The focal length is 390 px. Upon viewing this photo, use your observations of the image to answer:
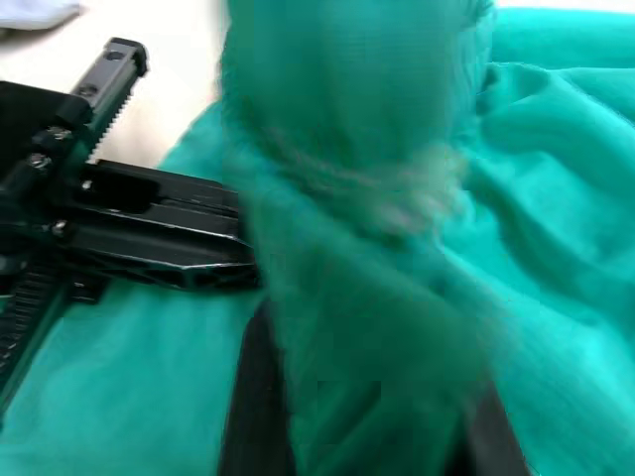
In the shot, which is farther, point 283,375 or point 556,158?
point 556,158

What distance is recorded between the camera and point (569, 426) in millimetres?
75

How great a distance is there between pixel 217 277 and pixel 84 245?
1.39 inches

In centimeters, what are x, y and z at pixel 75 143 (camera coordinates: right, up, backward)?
(-6.4, 2.4, -10.2)

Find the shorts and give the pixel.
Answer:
(366, 248)

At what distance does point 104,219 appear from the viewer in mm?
105

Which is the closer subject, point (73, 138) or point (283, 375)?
point (283, 375)

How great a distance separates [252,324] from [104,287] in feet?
0.22

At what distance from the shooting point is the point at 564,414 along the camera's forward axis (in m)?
0.08

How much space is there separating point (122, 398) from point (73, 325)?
0.03 metres

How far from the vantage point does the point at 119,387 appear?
0.323 ft

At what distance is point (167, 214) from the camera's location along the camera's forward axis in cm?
10.6

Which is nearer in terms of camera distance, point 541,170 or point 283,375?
point 283,375

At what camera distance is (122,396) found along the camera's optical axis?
0.10 m

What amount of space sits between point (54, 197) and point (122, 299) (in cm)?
3.4

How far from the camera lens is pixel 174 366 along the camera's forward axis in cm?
10.2

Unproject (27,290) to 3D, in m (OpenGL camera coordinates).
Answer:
(-0.078, -0.015, -0.103)

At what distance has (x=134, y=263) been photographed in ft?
0.33
